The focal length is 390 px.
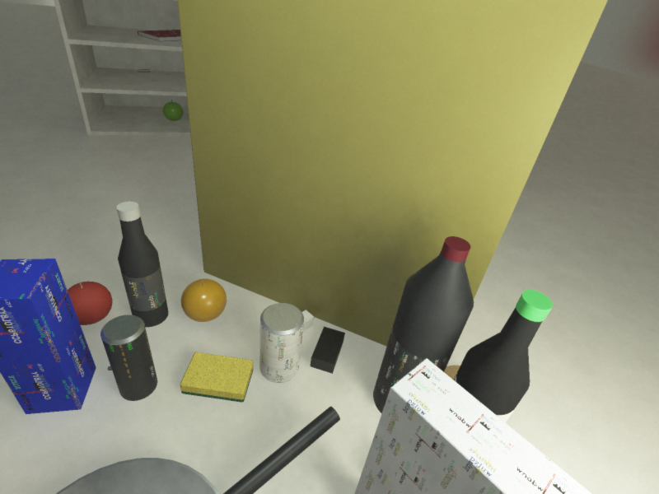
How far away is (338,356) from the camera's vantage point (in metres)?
0.686

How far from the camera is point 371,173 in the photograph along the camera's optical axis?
0.555 meters

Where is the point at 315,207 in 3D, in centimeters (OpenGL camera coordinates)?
(-2.3, 6.3, -62.6)

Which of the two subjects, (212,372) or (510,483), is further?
(212,372)

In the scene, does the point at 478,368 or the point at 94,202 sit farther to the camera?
the point at 94,202

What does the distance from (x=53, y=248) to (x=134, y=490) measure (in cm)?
59.0

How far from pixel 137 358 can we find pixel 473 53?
569mm

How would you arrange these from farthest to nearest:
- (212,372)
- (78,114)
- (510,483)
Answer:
(78,114) > (212,372) > (510,483)

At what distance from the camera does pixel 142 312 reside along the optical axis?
2.197 ft

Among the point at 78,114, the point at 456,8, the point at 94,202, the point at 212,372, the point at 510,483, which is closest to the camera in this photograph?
the point at 510,483

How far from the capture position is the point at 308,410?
59.7 cm

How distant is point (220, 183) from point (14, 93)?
1.513 m

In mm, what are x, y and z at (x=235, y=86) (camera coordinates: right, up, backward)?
(-140, 238, -575)

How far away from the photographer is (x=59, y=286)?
498 millimetres

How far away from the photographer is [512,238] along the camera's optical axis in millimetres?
1091

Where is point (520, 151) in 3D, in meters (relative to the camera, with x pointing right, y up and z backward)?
(0.228, 0.114, -0.463)

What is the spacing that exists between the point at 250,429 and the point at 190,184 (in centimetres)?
78.0

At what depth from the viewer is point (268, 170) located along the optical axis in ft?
2.057

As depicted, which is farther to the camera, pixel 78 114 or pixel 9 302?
pixel 78 114

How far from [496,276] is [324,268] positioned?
483 millimetres

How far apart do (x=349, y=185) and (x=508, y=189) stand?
217mm

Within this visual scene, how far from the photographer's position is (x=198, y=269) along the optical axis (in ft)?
2.733

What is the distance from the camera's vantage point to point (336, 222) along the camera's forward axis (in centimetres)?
62.4
